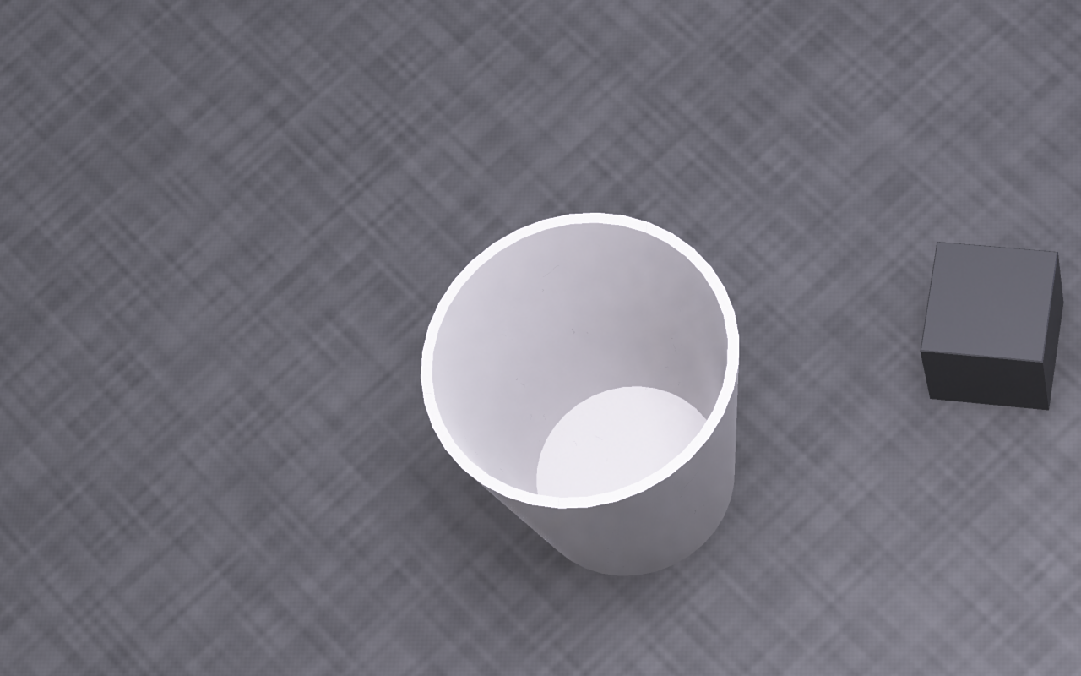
What's the depth of the cup near (592, 388) in this frame?
975 mm
Please tell me the depth of point (717, 214) as seen from the camera.
1000 mm
What is the distance between point (1053, 367) and the cube near (992, 325), measured point to point?
35 mm
Please tell me the depth of the cube near (992, 325) as seen from the camera.
930 mm
what is distance of point (198, 231) to the camera
1032 mm
Estimate how far the cup near (592, 388) lies from point (717, 214) in the physical scene.
69 mm
Looking at this photo, what's the depth of point (639, 419)?
972 mm
I want to know how far point (564, 351) is from the camera.
956 mm
